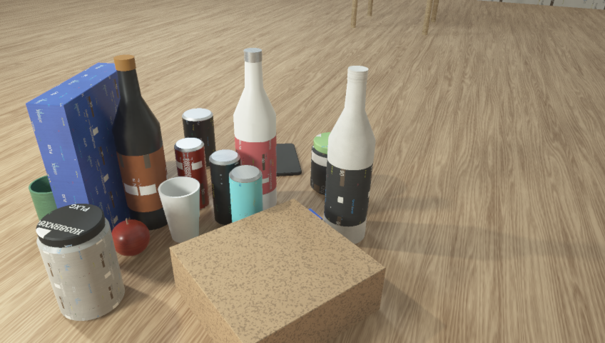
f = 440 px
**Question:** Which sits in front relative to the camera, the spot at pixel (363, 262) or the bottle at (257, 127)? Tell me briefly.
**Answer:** The spot at pixel (363, 262) is closer.

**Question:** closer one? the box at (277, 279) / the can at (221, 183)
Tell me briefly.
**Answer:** It looks like the box is nearer.

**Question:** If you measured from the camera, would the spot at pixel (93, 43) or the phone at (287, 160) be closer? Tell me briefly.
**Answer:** The phone at (287, 160) is the nearer one.

